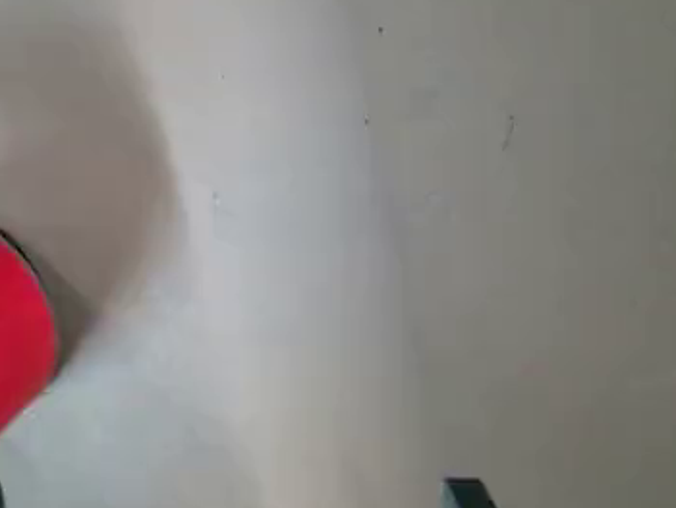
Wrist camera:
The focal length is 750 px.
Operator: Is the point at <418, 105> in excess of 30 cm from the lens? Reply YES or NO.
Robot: YES.
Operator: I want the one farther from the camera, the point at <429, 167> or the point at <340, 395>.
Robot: The point at <340, 395> is deeper.
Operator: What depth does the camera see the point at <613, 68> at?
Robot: It's 42.6 cm away.
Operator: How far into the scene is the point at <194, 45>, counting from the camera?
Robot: Depth: 46.3 cm.
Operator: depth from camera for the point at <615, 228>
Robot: 46.2 cm.
